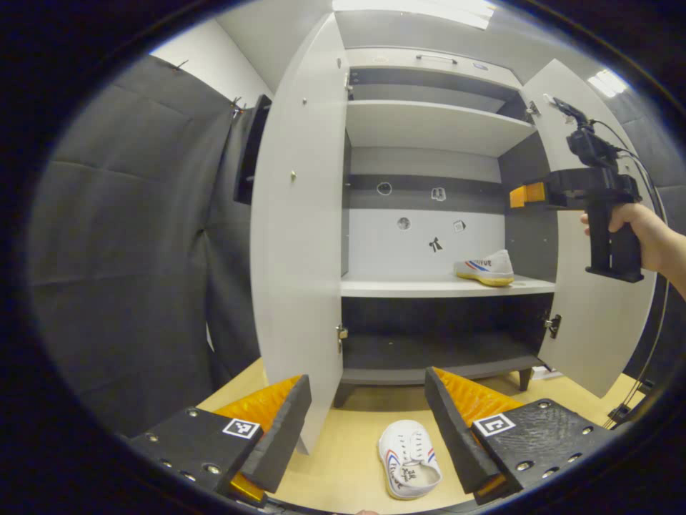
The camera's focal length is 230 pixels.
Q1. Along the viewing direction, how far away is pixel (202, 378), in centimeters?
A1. Somewhere near 74.2 cm.

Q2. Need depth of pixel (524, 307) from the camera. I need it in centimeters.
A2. The camera is 46.6 cm from pixel (524, 307).

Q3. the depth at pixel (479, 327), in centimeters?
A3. Roughly 61.0 cm from the viewpoint.

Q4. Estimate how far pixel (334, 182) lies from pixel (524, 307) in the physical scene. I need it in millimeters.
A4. It's about 599 mm.

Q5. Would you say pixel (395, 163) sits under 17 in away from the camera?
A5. No.

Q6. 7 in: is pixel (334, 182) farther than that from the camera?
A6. Yes.

